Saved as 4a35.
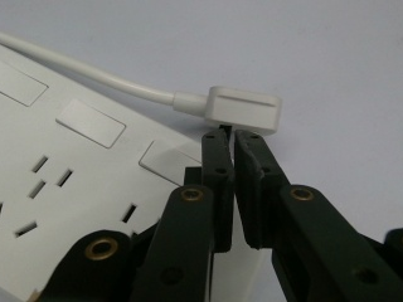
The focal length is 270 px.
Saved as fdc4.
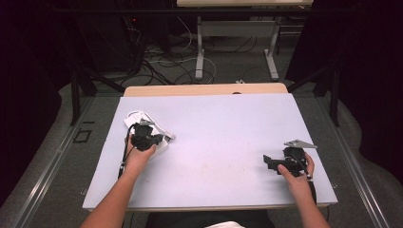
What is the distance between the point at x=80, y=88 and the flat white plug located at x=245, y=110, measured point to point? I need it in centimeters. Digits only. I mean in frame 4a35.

8.1

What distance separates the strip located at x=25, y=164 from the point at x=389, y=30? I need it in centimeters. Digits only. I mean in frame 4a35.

26.0

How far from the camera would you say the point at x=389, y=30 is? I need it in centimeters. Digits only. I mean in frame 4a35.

20.8

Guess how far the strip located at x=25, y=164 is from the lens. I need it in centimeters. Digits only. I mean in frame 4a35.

11.8

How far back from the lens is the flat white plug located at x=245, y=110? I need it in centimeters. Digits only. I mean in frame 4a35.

12.8

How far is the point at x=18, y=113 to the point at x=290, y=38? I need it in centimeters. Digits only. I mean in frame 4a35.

17.6

